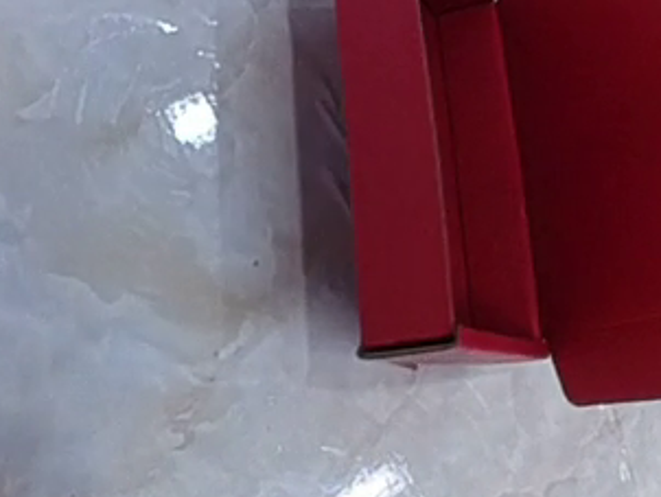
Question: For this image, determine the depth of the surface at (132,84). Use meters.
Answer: 0.198 m

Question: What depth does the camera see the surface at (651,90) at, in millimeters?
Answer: 191 mm

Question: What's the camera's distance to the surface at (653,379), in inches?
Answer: 7.5 in

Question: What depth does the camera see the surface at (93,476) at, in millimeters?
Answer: 170 mm

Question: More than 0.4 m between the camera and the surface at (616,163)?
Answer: nope

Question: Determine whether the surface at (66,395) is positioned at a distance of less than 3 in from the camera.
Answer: nope

